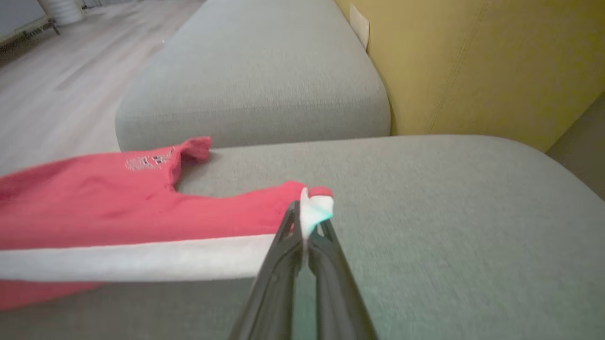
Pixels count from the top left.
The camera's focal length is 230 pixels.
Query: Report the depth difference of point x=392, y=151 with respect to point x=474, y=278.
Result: ~11.0 cm
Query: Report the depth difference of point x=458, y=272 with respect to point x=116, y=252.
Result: ~3.8 cm
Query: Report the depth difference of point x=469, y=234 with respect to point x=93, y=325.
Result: ~4.4 cm
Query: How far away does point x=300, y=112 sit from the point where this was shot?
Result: ~42.2 cm
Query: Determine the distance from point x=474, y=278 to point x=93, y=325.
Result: ~27.3 cm
